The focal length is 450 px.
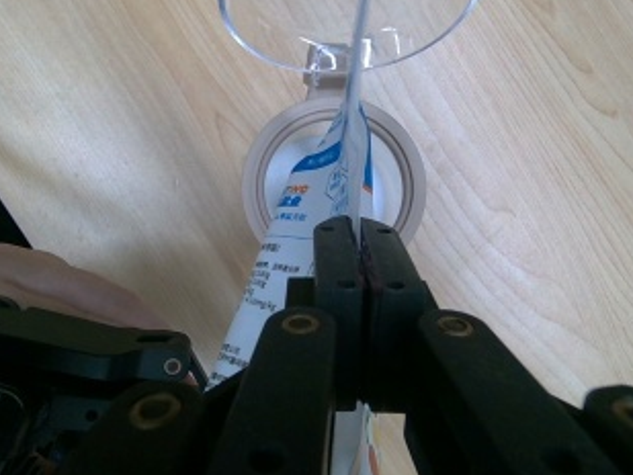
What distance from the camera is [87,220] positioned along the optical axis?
0.271 m

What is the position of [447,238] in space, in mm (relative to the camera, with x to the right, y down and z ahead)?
(84, 1, 286)

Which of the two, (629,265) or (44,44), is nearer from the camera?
(44,44)

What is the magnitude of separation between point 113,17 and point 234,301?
190mm

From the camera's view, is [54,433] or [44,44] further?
[44,44]

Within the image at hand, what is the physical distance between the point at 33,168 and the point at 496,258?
295 millimetres

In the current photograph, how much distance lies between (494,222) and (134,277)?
23.1 centimetres

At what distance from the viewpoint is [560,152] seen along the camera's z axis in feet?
0.953

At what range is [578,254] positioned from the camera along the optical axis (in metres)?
0.292

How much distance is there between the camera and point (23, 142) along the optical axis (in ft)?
0.881

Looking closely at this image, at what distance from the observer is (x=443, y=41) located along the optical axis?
0.933ft

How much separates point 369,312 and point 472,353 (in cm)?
2.2

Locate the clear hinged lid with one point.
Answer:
(259,25)

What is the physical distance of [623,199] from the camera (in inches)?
11.57

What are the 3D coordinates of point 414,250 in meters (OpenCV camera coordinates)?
(0.063, 0.009, 0.285)

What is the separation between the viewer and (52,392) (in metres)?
0.106

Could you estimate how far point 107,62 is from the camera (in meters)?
0.271

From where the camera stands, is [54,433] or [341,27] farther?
[341,27]
